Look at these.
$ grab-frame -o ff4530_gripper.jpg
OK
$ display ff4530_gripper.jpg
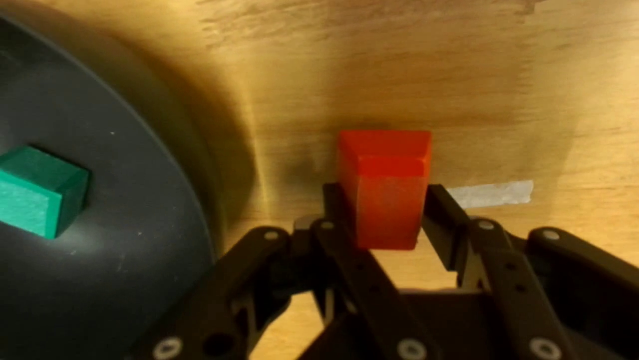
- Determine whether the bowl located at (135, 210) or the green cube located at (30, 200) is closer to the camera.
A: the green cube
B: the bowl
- A: the green cube
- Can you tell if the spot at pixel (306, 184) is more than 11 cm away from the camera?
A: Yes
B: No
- A: Yes
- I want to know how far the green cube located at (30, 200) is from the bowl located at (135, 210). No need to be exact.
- 4 cm
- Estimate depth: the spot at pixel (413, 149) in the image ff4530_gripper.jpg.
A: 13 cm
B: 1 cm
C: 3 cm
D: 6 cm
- A: 13 cm
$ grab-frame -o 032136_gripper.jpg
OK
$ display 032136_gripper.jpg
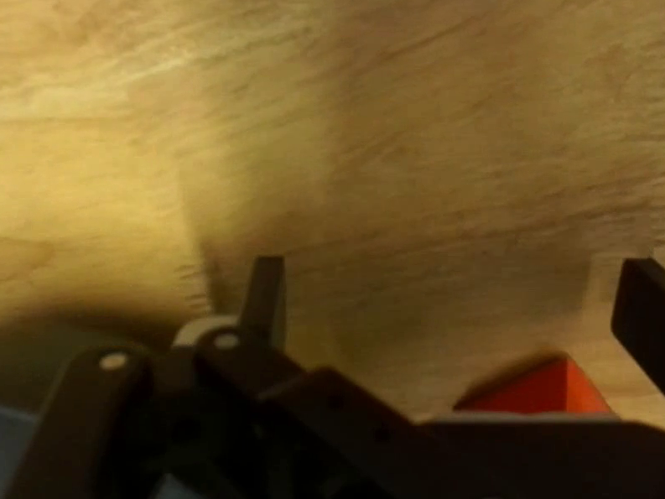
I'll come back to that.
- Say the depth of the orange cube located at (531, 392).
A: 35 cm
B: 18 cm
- B: 18 cm
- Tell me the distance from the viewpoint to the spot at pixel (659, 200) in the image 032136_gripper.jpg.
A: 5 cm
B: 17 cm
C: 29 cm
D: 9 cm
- B: 17 cm
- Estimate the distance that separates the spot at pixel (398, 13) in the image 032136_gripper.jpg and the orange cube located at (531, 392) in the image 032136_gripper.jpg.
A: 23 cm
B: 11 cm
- B: 11 cm
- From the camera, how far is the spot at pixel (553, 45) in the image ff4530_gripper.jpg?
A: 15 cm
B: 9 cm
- A: 15 cm
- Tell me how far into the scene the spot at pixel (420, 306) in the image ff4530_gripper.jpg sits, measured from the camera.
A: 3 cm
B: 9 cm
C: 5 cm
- B: 9 cm
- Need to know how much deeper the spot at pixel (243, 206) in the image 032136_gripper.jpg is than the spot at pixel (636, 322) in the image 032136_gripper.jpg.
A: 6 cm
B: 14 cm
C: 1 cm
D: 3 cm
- D: 3 cm
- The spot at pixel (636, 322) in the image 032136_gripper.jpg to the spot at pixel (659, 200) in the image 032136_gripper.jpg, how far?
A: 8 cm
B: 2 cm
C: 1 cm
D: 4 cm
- D: 4 cm
